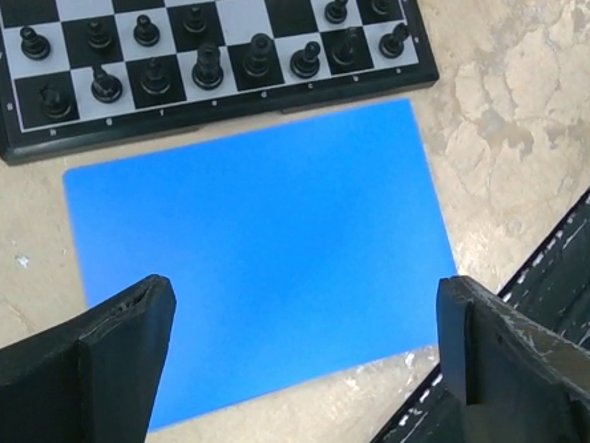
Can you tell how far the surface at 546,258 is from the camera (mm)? 396
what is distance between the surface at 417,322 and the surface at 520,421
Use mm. 277
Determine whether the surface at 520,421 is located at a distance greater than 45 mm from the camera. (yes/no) Yes
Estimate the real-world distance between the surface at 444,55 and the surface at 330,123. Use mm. 110
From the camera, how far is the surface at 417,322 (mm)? 365
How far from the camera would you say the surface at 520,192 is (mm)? 403
